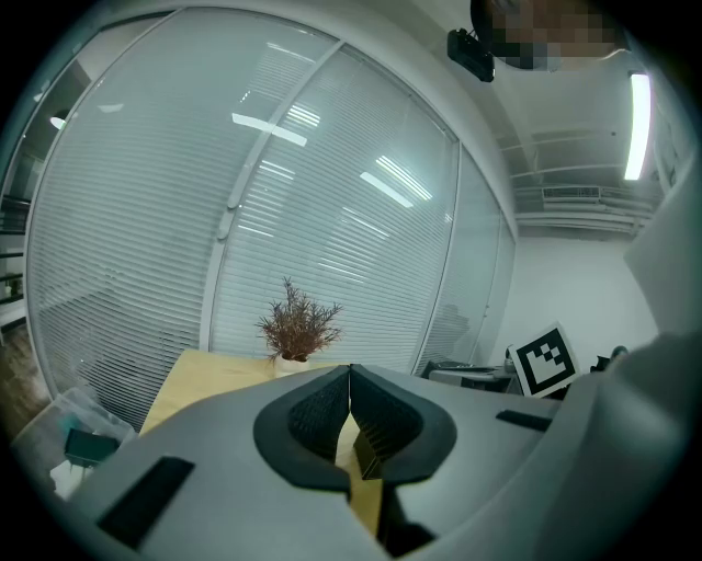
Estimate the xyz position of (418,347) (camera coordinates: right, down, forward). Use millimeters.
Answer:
(419, 432, 970)

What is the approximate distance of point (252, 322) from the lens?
1.671 feet

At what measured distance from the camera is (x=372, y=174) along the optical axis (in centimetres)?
66.9

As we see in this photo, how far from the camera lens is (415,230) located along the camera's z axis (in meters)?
0.83

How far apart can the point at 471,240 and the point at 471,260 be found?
0.16 meters

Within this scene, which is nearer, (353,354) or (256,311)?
(256,311)

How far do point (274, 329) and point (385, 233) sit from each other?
59.8 cm

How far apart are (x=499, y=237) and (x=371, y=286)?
1.98 metres

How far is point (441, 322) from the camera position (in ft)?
3.45

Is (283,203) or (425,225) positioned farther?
(425,225)

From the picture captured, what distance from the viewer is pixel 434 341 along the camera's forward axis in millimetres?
1046

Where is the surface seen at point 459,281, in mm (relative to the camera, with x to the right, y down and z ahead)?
(792, 6, 1110)

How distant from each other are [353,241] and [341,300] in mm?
248

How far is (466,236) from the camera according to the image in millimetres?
1116

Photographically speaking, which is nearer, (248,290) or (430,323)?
(248,290)

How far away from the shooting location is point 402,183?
0.76 m

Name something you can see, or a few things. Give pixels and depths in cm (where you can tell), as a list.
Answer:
- blinds (330, 196): 59.5 cm
- ceiling strip (633, 126)

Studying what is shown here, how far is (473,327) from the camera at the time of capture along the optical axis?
139.4 centimetres
